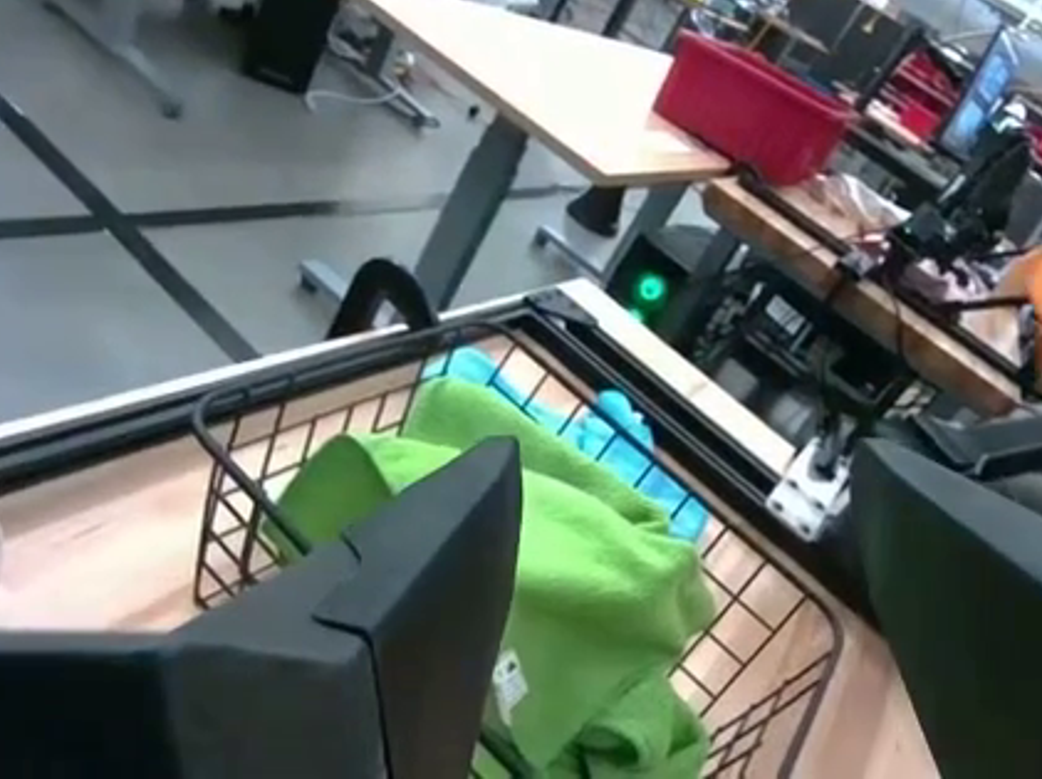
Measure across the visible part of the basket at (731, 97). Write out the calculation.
True size ≈ 47.9 cm
Edge pixels: (673, 64), (828, 157)
Size in pixels = √((828 − 673)² + (157 − 64)²) = 181 px
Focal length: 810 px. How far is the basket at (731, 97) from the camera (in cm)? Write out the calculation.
Distance from the camera = focal length × true size ÷ size in pixels = 810 × 47.9 ÷ 181 = 214.4 cm
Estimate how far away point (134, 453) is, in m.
0.445
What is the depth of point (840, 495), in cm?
79.3
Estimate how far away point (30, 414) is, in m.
1.467
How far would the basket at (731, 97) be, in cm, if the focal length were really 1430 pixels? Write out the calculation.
Distance from the camera = focal length × true size ÷ size in pixels = 1430 × 47.9 ÷ 181 = 378.4 cm
